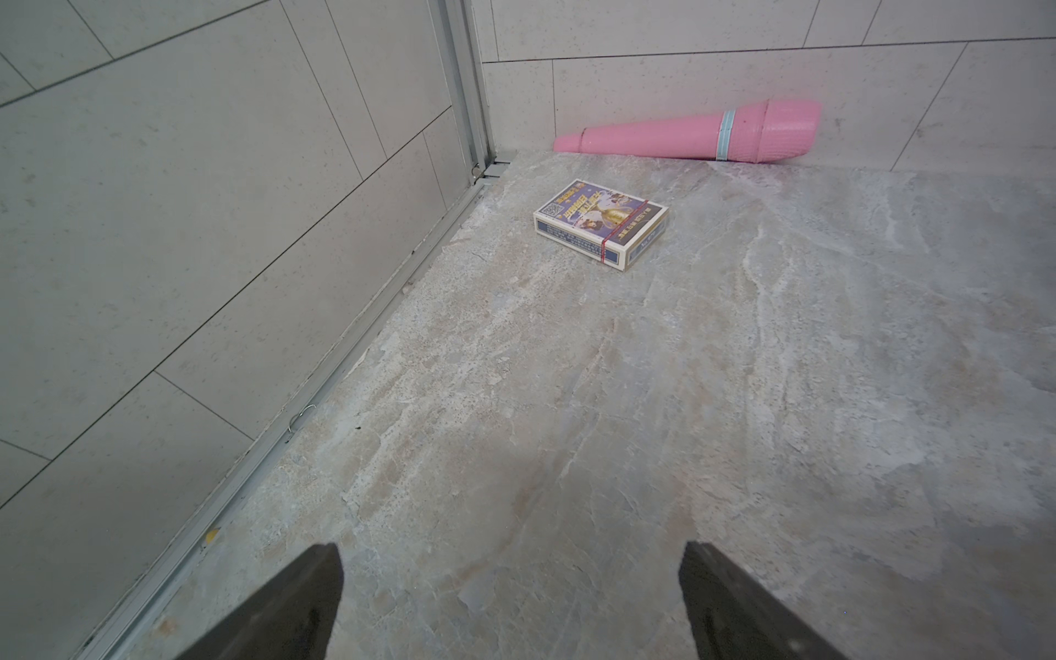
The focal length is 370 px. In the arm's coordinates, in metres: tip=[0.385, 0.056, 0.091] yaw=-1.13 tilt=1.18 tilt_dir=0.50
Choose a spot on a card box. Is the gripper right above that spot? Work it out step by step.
Card box: at (602, 229)
Spot straight below the gripper: (540, 606)
Error right in the image ~ 0.059 m
Error up in the image ~ 0.214 m
Image right, in the arm's axes = (cos(yaw), sin(yaw)) = (cos(-1.13), sin(-1.13)) = (0.427, -0.904)
Image up, in the arm's axes = (-sin(yaw), cos(yaw)) = (0.904, 0.427)
Move = error right * image right + error up * image up = 0.059 * (0.427, -0.904) + 0.214 * (0.904, 0.427) = (0.219, 0.038) m
New position = tip + move = (0.385, 0.056) + (0.219, 0.038) = (0.604, 0.094) m
Distance to move = sqrt(0.219**2 + 0.038**2) = 0.222 m
Lined up (within 0.02 m)? 0.222 >= 0.02, so no
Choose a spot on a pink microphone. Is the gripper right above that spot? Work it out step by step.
Pink microphone: at (690, 135)
Spot straight below the gripper: (540, 606)
Error right in the image ~ 0.155 m
Error up in the image ~ 0.325 m
Image right, in the arm's axes = (cos(yaw), sin(yaw)) = (cos(-1.13), sin(-1.13)) = (0.427, -0.904)
Image up, in the arm's axes = (-sin(yaw), cos(yaw)) = (0.904, 0.427)
Move = error right * image right + error up * image up = 0.155 * (0.427, -0.904) + 0.325 * (0.904, 0.427) = (0.360, -0.001) m
New position = tip + move = (0.385, 0.056) + (0.360, -0.001) = (0.745, 0.055) m
Distance to move = sqrt(0.360**2 + (-0.001)**2) = 0.360 m
Lined up (within 0.02 m)? 0.360 >= 0.02, so no
